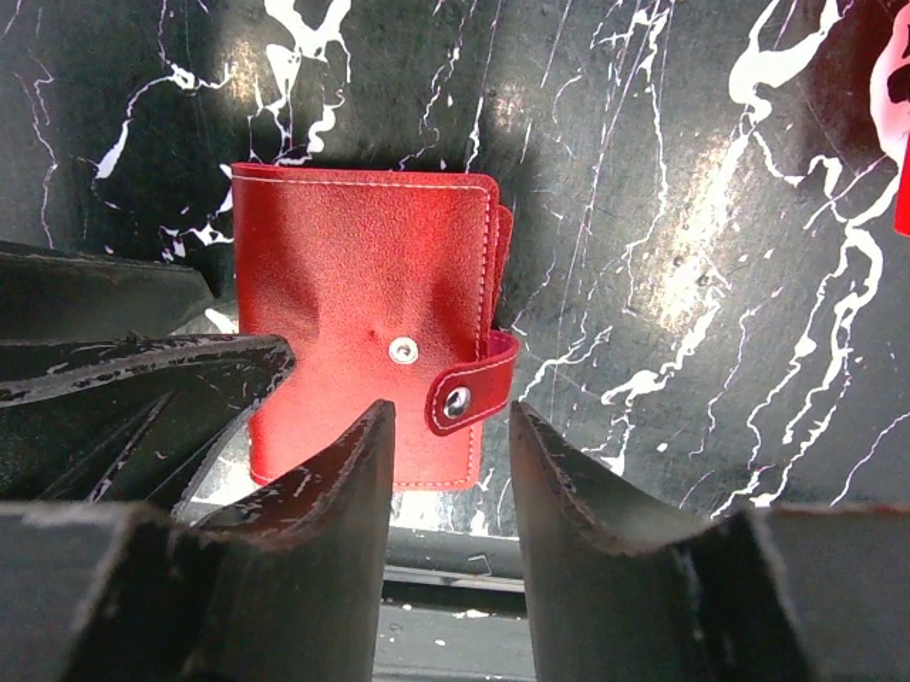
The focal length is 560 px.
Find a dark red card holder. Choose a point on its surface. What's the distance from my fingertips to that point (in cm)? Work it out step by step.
Where the fingertips would meet: pixel (454, 419), depth ≈ 14.9 cm
Dark red card holder: pixel (374, 269), depth ≈ 15.6 cm
Forward = object depth - fingertip depth = 15.6 - 14.9 = 0.7 cm
Right of the fingertips ≈ -2.2 cm
Down from the fingertips ≈ -4.1 cm
Total distance = √(forward² + right² + down²) = √(0.7² + (-2.2)² + (-4.1)²) = 4.7 cm
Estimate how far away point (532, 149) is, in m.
0.160
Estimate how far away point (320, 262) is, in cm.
15.5
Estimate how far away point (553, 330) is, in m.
0.185
